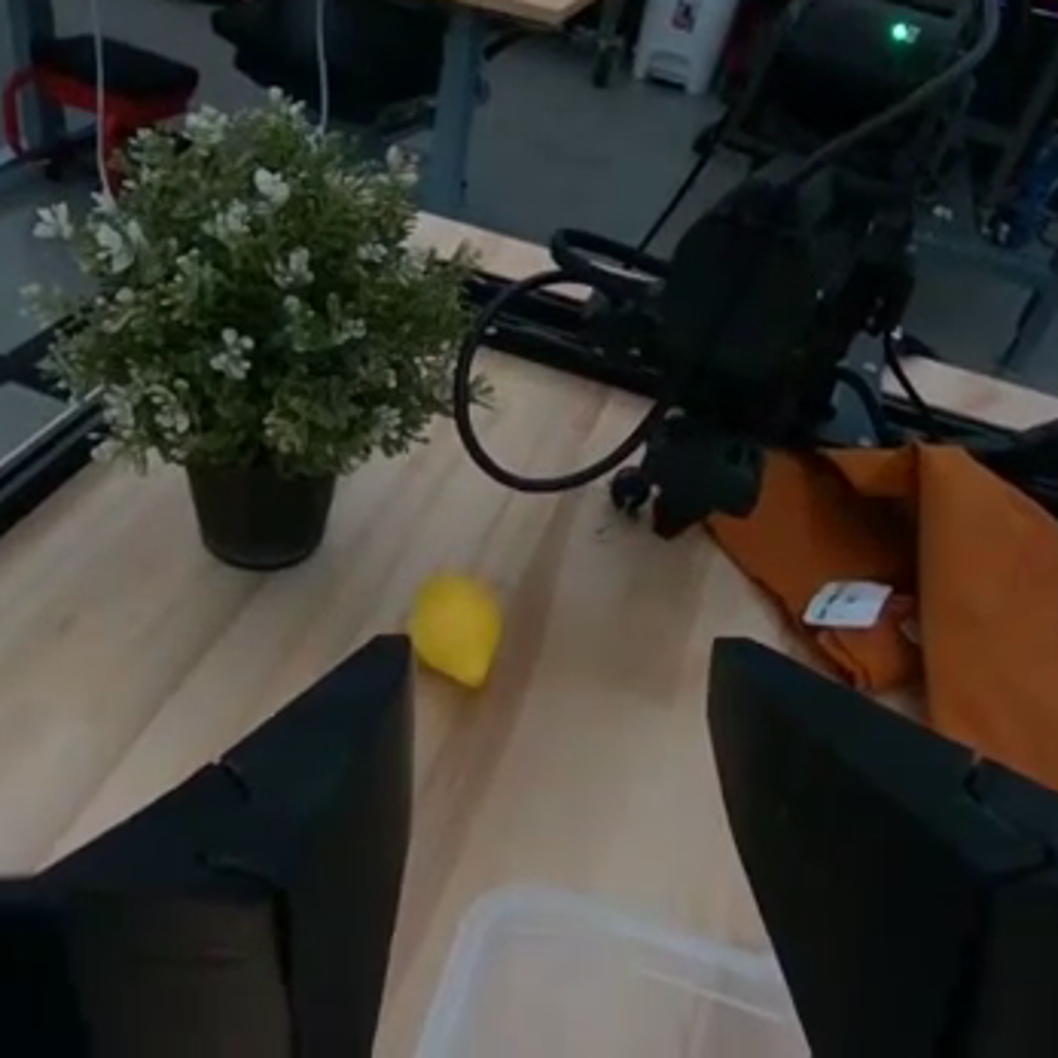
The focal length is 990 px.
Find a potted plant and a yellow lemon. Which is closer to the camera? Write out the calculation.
Potted plant: pixel (257, 343), depth ≈ 39.3 cm
Yellow lemon: pixel (452, 620), depth ≈ 45.9 cm
Depths: 39.3 < 45.9
Closer to the camera: potted plant
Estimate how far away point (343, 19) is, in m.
2.439
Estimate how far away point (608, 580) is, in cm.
54.4
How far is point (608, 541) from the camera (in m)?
0.570
